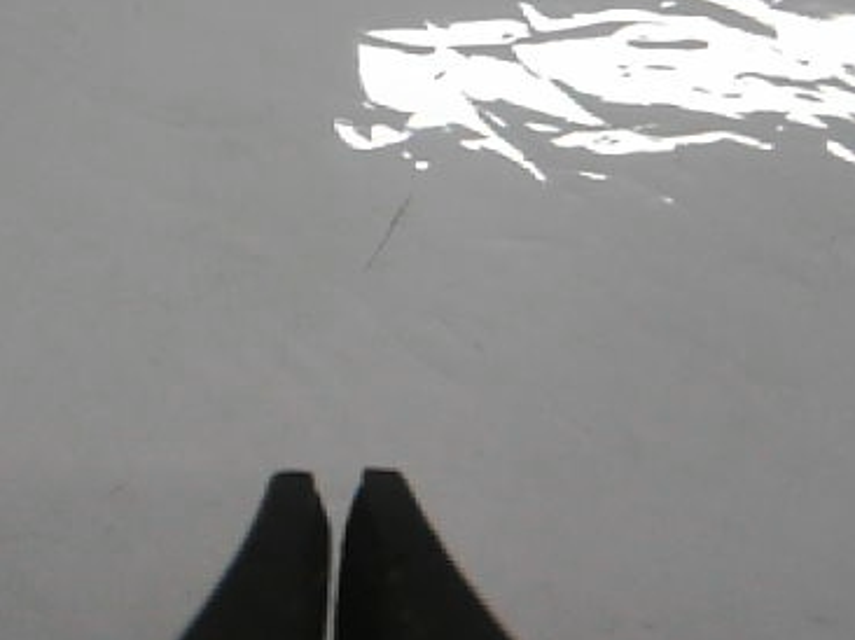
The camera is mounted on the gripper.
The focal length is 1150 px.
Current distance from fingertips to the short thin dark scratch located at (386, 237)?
101 millimeters

